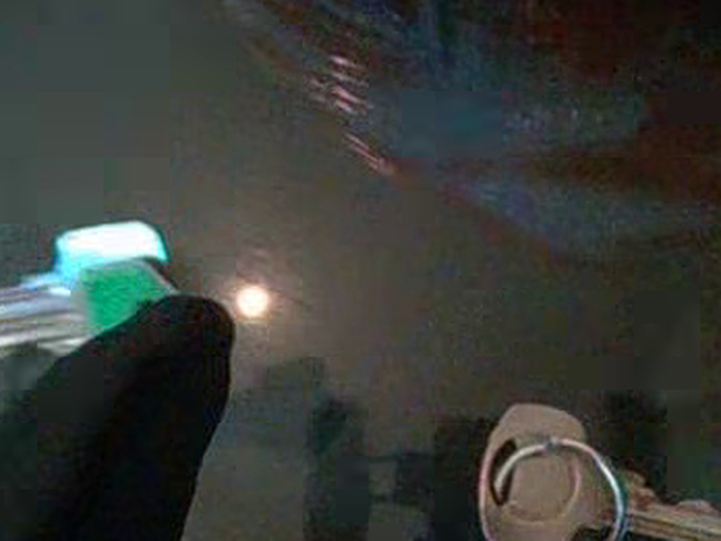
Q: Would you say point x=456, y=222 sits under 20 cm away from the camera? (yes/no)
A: yes
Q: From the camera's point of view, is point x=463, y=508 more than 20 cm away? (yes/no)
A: no
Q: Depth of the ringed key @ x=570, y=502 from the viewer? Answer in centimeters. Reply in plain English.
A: Roughly 14.3 cm.
